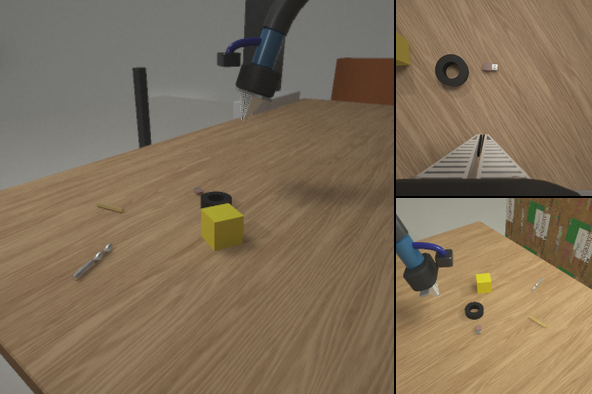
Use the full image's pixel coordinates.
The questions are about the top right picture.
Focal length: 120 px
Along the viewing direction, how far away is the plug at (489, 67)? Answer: The depth is 23.5cm.
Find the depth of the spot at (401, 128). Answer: Looks like 23.9cm.
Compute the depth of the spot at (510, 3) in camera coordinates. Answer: 24.5cm from the camera.
